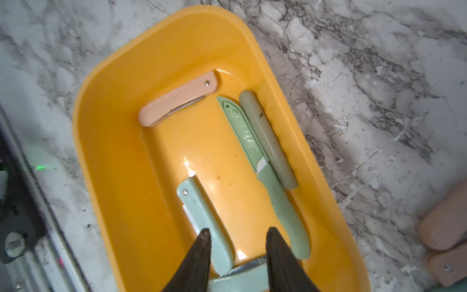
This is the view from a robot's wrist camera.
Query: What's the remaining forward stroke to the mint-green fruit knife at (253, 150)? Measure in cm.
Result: 8 cm
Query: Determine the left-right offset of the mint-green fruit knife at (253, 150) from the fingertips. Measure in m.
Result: Right by 0.02 m
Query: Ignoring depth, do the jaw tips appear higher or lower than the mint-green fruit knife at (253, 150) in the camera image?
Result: Lower
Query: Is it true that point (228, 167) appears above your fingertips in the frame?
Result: Yes
